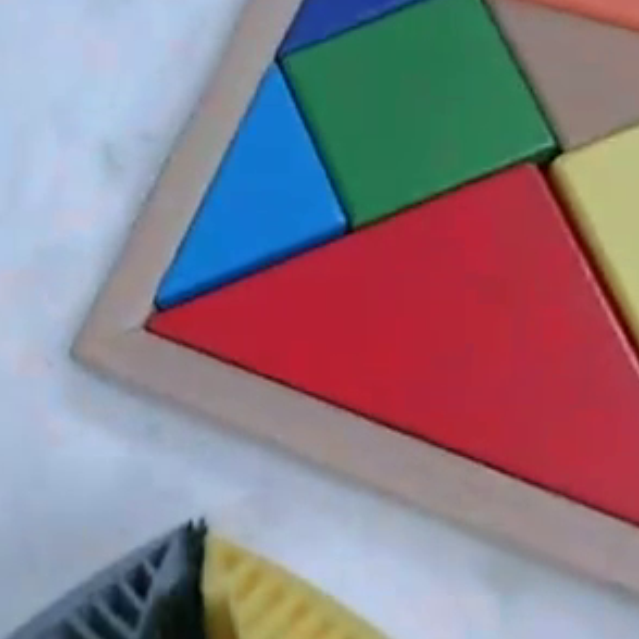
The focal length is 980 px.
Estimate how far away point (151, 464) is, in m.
0.166
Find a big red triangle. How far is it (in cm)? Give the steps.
Position in the image: (457, 322)
Edges: (441, 445), (545, 184)
Apparent size = √((545 - 441)² + (445 - 184)²) = 281 px
Actual size ≈ 4.6 cm
Distance from the camera = focal length · actual size / apparent size = 980 · 4.6 / 281 = 16.0 cm
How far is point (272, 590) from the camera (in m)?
0.117
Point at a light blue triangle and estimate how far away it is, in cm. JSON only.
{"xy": [268, 207], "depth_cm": 16.7}
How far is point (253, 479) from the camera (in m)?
0.162
